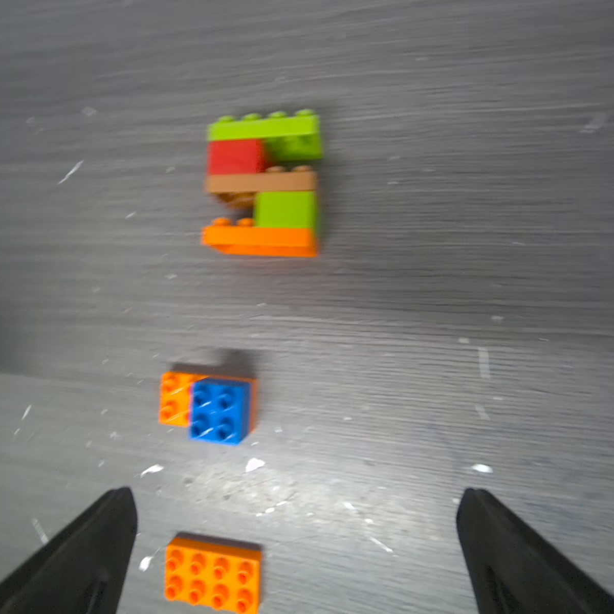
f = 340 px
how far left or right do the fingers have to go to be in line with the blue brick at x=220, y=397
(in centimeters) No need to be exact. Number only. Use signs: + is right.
-5
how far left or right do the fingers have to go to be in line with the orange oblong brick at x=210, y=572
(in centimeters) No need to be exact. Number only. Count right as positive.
-6
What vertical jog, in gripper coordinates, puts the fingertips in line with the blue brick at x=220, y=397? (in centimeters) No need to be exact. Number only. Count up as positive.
-4
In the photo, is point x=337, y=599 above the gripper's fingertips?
no
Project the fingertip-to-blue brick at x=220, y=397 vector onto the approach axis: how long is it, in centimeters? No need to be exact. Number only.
9
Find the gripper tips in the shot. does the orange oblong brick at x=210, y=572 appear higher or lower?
lower
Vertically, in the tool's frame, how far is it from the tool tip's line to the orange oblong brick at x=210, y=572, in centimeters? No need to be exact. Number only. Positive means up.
-15
